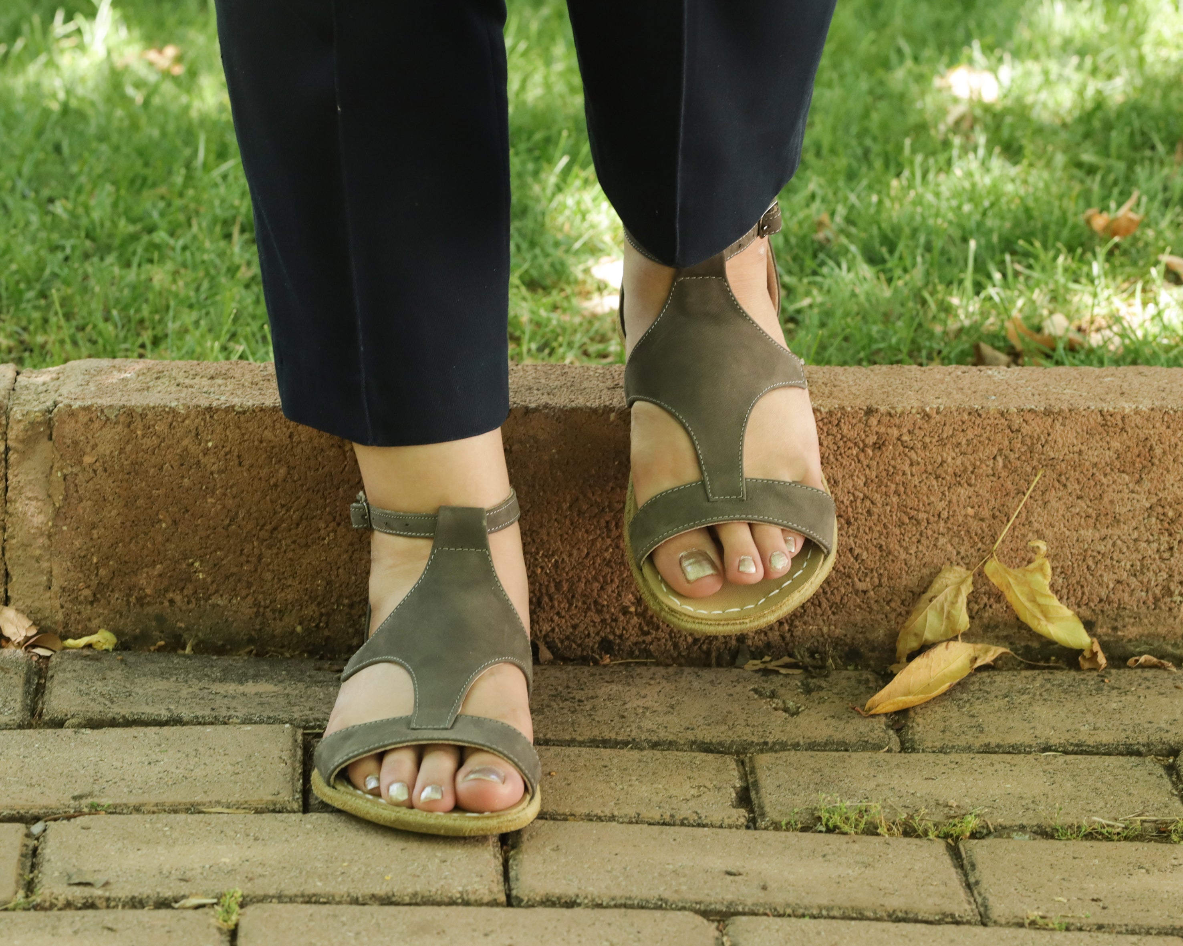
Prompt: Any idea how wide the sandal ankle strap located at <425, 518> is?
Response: 0.012 m.

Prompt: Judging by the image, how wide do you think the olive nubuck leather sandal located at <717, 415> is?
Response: 0.090 m.

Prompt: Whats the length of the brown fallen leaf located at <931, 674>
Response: 0.074 m.

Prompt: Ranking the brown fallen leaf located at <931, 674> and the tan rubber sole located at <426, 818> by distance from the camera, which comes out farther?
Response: The brown fallen leaf.

